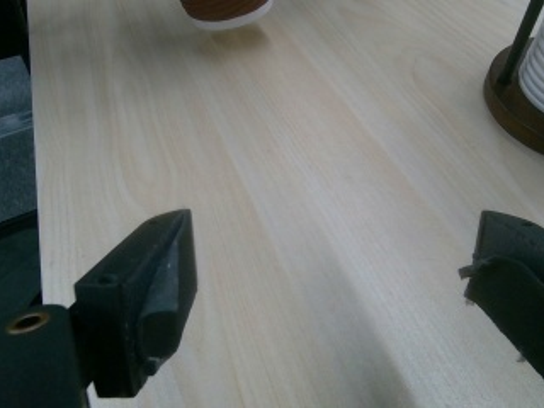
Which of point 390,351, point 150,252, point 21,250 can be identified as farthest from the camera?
point 21,250

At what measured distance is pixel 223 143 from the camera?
0.739 feet

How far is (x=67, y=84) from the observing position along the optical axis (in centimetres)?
27.3

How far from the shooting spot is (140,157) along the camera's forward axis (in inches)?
8.89

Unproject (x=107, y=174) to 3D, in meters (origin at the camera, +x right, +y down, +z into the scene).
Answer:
(-0.095, -0.017, 0.221)

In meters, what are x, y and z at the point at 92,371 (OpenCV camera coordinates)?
(-0.032, 0.030, 0.069)

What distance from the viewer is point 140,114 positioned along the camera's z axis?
0.247 meters

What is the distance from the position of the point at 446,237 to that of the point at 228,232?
0.353ft

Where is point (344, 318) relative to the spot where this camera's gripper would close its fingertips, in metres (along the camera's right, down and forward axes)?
(0.015, 0.041, 0.047)

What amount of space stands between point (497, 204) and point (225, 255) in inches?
5.49

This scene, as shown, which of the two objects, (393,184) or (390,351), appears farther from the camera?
(393,184)

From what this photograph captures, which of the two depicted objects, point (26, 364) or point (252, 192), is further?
point (252, 192)

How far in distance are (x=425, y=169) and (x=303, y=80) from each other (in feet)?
0.346

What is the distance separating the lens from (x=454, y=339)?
14.7 cm

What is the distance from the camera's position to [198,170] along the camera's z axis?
21.5 centimetres

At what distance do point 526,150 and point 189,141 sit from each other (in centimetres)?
19.5

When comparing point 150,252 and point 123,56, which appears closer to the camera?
point 150,252

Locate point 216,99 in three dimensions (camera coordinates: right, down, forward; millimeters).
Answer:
(-36, -70, 249)

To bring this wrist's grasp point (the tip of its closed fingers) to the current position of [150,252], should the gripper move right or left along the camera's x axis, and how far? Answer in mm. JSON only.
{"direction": "left", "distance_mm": 42}

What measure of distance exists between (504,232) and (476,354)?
8.7 centimetres

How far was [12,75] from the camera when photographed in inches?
54.45

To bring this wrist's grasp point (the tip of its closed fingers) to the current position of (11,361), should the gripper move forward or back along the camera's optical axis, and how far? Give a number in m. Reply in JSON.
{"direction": "back", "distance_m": 0.055}

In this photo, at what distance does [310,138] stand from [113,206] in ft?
0.385

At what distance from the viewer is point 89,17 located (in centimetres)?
32.2

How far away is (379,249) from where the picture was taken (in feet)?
0.572

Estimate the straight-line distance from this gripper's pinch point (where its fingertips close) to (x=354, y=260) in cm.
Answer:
6.8

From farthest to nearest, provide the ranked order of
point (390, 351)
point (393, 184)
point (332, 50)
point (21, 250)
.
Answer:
1. point (21, 250)
2. point (332, 50)
3. point (393, 184)
4. point (390, 351)
